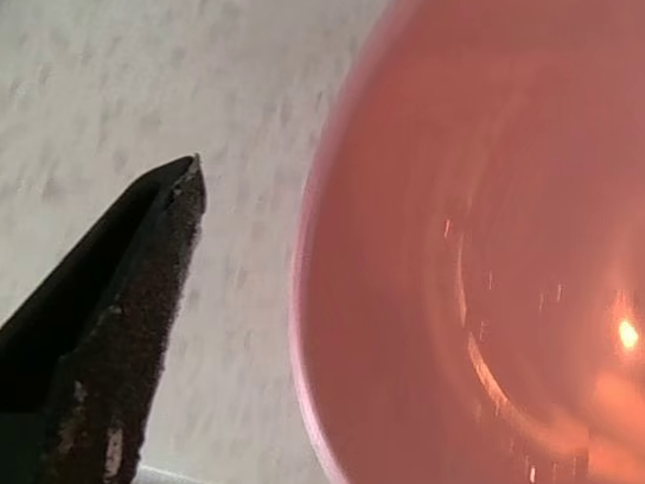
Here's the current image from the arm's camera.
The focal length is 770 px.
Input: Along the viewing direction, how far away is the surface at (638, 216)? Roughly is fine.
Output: 147 millimeters
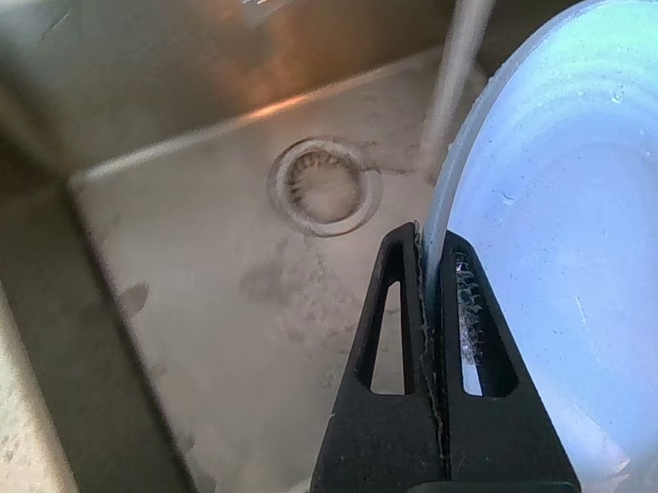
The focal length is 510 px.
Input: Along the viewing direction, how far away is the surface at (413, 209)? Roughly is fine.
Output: 544 millimeters
